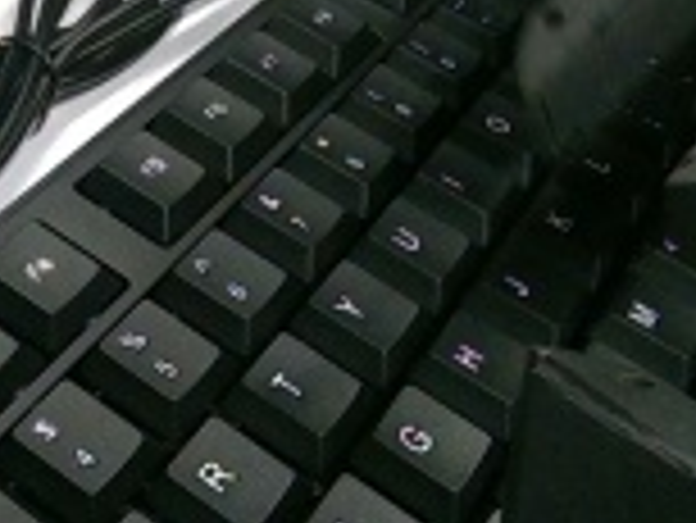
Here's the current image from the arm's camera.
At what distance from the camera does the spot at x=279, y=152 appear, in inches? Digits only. 7.1
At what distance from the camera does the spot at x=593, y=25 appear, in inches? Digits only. 7.3
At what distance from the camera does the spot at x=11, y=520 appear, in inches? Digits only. 4.6
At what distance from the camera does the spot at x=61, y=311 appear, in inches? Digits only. 5.5
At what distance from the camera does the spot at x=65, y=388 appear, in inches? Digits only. 5.2
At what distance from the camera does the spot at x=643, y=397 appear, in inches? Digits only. 3.6
